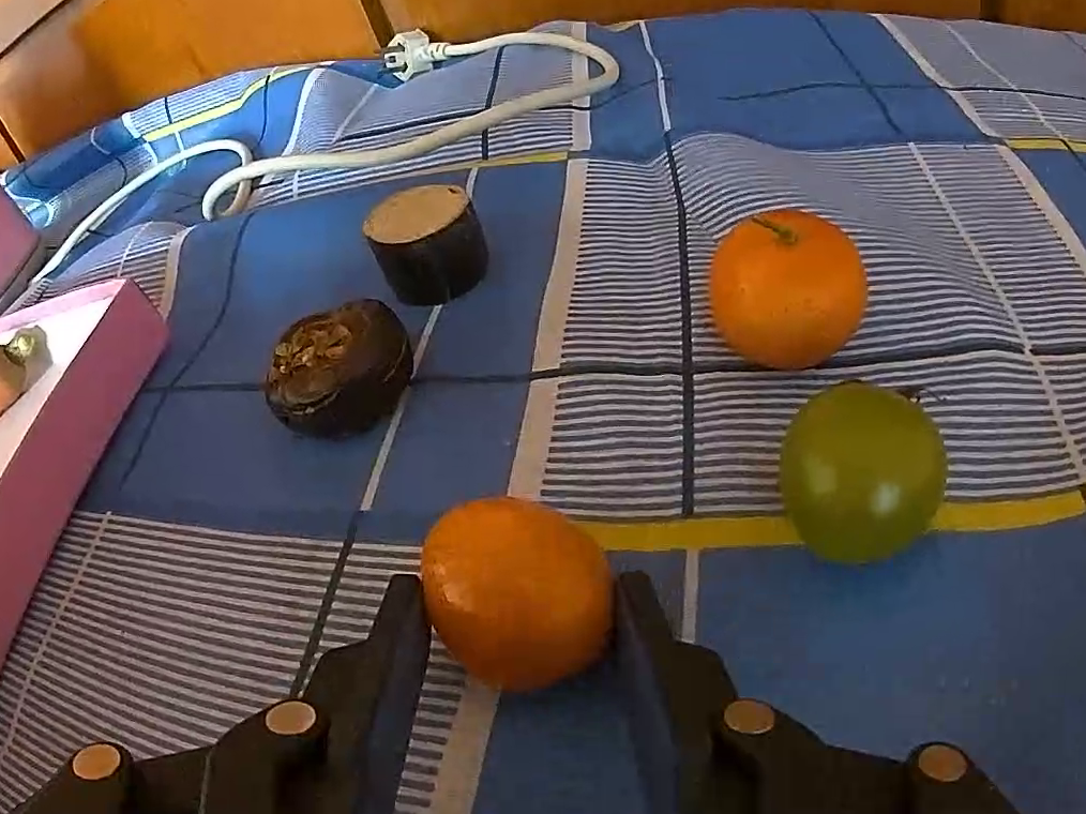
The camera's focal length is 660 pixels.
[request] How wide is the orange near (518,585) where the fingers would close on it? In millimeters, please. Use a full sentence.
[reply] For the orange near (518,585), the width is 32mm.
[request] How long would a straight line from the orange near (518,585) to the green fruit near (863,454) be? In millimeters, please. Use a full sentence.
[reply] The green fruit near (863,454) lies at a distance from the orange near (518,585) of about 65mm.
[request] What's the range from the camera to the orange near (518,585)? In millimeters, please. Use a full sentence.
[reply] The z-distance from the camera to the orange near (518,585) is 106mm.
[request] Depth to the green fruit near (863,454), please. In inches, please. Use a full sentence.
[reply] The camera sees the green fruit near (863,454) at a depth of 4.2in.
